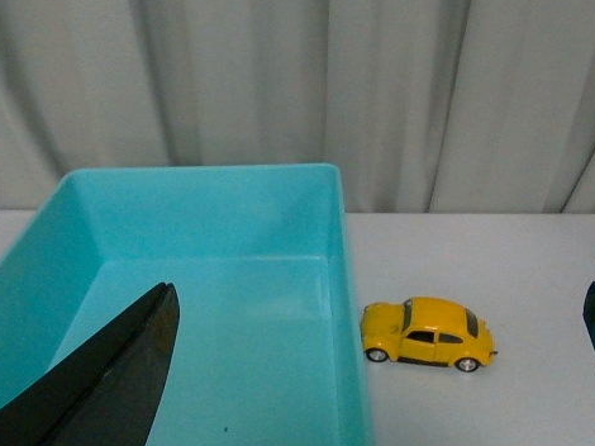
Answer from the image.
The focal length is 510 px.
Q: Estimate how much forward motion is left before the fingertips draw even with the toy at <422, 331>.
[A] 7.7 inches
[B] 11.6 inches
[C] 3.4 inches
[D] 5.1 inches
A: [A]
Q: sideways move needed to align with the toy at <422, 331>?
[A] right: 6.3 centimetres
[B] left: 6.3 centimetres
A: [A]
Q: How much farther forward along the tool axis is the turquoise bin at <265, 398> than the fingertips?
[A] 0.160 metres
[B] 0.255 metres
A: [A]
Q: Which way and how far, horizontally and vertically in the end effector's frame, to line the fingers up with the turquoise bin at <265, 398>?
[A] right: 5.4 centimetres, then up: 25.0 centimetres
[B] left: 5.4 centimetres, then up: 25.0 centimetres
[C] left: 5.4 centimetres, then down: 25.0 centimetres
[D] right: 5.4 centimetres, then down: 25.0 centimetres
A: [C]
